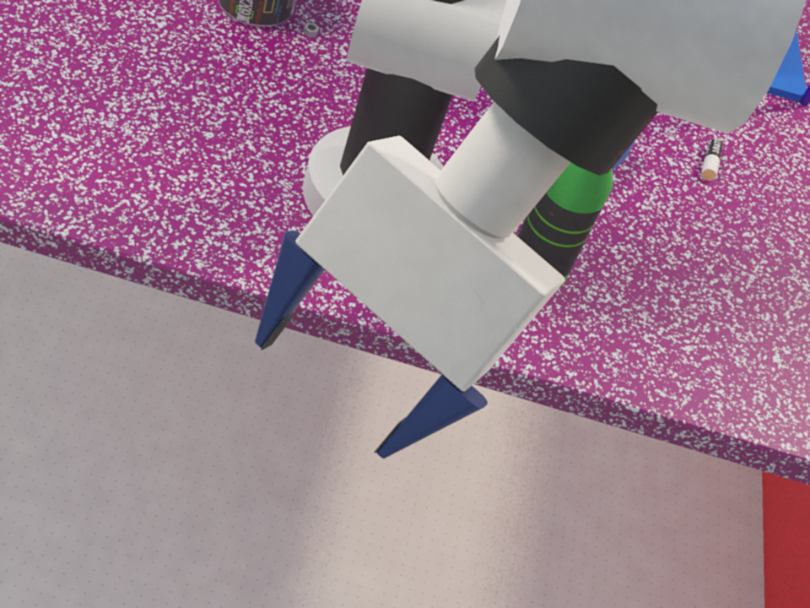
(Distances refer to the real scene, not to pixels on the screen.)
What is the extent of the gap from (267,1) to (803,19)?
646mm

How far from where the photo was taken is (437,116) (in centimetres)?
100.4

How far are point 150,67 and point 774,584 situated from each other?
1219 millimetres

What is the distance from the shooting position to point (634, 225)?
1.173 metres

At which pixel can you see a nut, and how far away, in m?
[310,29], 1.243 m

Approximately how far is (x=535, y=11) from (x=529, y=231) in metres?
0.576

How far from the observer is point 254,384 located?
75.76 inches

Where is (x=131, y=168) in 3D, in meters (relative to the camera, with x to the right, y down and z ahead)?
(-0.226, -0.112, 1.066)

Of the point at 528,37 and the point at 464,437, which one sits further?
the point at 464,437

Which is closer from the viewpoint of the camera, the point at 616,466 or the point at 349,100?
the point at 349,100

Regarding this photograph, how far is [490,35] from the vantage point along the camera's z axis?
0.927 m

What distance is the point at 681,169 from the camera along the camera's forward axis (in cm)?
124.3

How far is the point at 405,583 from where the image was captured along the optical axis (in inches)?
69.61

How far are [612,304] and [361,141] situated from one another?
257mm

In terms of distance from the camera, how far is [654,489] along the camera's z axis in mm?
1979

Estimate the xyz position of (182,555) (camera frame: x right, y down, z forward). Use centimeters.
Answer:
(-29.5, 33.3, 171.4)

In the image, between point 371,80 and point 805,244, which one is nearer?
point 371,80

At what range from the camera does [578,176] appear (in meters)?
1.001
